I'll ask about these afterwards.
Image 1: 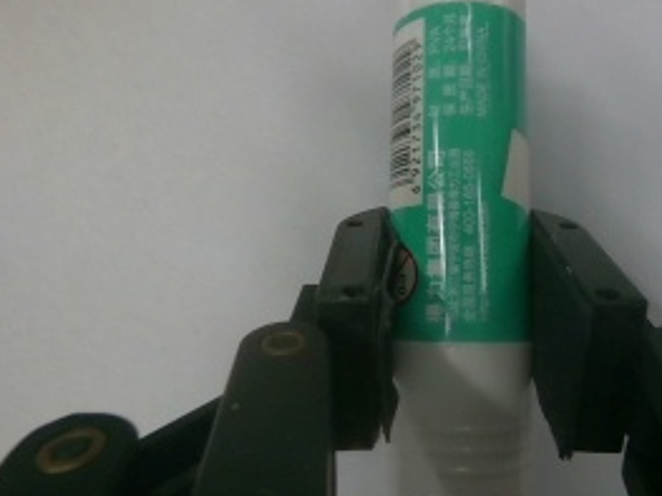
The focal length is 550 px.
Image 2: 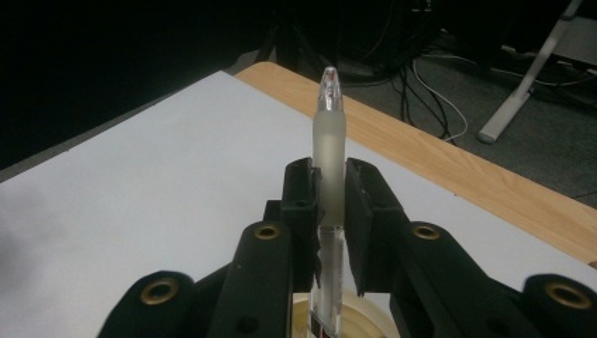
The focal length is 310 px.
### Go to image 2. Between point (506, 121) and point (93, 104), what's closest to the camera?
Between point (93, 104) and point (506, 121), the nearer to the camera turns out to be point (93, 104).

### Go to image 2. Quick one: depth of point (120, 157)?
The camera is separated from point (120, 157) by 379 mm.

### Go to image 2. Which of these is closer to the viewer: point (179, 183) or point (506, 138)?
Point (179, 183) and point (506, 138) differ in depth, and the closer of them is point (179, 183).

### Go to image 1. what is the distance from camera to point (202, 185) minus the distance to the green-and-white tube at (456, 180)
Point (202, 185) is farther from the camera than the green-and-white tube at (456, 180) by 59 mm.

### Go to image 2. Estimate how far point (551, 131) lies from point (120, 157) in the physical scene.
Measured point to point, point (120, 157) and point (551, 131) are 1626 mm apart.

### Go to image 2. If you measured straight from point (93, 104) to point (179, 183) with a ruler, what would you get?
Point (179, 183) lies at a distance from point (93, 104) of about 472 mm.

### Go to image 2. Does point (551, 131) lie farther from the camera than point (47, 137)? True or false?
True

